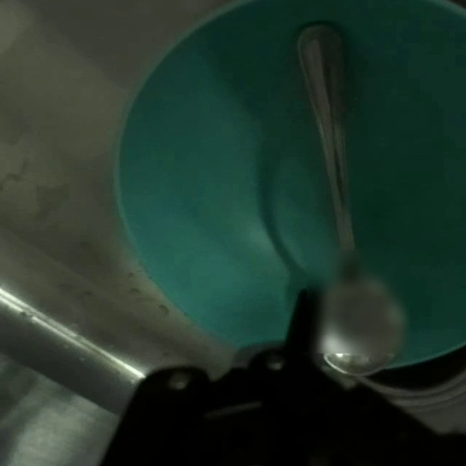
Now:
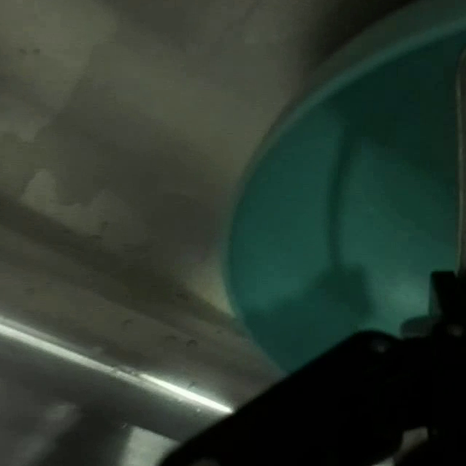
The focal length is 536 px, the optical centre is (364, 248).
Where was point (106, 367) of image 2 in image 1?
[5, 296]
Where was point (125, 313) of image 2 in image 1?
[31, 256]
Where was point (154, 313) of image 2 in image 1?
[58, 261]
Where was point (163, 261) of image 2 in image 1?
[77, 207]
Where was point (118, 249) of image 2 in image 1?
[36, 191]
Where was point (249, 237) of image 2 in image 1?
[159, 157]
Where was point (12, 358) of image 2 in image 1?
out of view
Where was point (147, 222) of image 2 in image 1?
[68, 167]
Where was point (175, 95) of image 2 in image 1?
[113, 53]
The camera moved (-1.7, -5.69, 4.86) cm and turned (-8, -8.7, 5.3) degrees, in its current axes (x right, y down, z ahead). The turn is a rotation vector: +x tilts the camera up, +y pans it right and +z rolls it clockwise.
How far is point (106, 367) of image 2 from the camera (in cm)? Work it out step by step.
Same point in image 1: (5, 296)
Lens distortion: small
Corrected for the turn = (5, 296) rotated by (8, 8.7, -5.3) degrees = (117, 247)
Parallax in y = 247 - 367 = -120 px
Pixels from centre = 247 - 248 = -1 px
Depth = (focal length · move down - pixels from centre · move ahead) / parallax = (536 · (-5.69) - (-1) · 4.86) / (-120) = (-3049.84 - (-4.86)) / (-120) = -3044.98 / (-120) = 25.4 cm
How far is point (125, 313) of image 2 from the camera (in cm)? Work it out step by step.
Same point in image 1: (31, 256)
Lens distortion: small
Corrected for the turn = (31, 256) rotated by (8, 8.7, -5.3) degrees = (132, 208)
Parallax in y = 208 - 313 = -105 px
Pixels from centre = 208 - 248 = -40 px
Depth = (focal length · move down - pixels from centre · move ahead) / parallax = (536 · (-5.69) - (-40) · 4.86) / (-105) = (-3049.84 - (-194.4)) / (-105) = -2855.44 / (-105) = 27.2 cm
